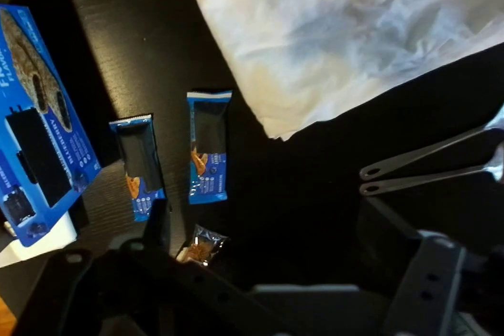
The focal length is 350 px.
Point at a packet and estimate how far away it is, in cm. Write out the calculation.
Location: (207, 104)
Edges: (209, 93), (211, 202)
Size in the image = √((211 - 209)² + (202 - 93)²) = 109 px
Actual size ≈ 14.0 cm
Distance from the camera = focal length × actual size / size in the image = 350 × 14.0 / 109 = 45.0 cm
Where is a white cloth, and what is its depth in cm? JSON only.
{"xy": [320, 48], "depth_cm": 37.4}
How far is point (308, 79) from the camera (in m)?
0.375
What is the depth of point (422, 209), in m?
0.471
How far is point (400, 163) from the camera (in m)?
0.445
